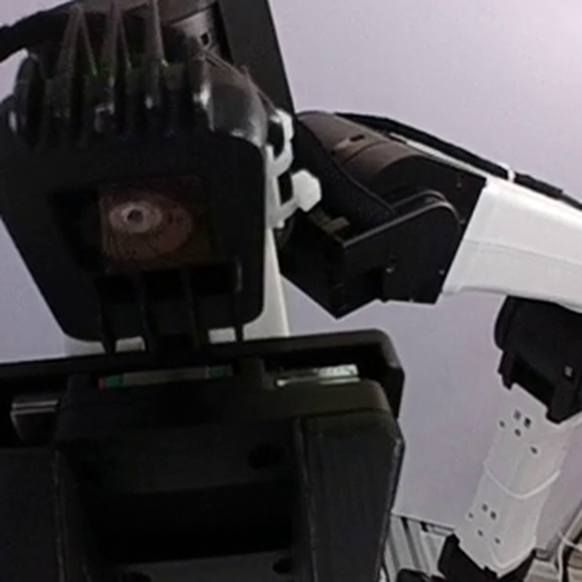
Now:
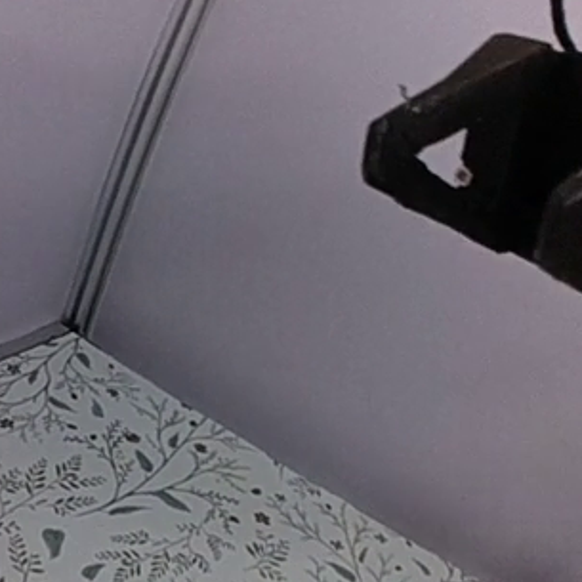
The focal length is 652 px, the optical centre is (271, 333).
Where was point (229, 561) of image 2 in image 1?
hidden
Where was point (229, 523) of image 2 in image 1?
hidden
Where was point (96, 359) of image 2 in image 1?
out of view
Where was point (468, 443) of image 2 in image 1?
hidden
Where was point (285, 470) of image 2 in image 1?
hidden
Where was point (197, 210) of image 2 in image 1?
out of view
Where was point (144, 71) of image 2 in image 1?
out of view
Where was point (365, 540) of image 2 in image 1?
hidden
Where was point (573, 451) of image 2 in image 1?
hidden
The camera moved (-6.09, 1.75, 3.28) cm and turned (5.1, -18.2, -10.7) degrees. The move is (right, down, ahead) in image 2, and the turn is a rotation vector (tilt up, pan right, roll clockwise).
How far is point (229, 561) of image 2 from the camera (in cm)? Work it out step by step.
Same point in image 1: hidden, so can't triangulate
Depth: about 53.2 cm
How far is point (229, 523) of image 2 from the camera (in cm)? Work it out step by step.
Same point in image 1: hidden, so can't triangulate
Depth: about 57.9 cm
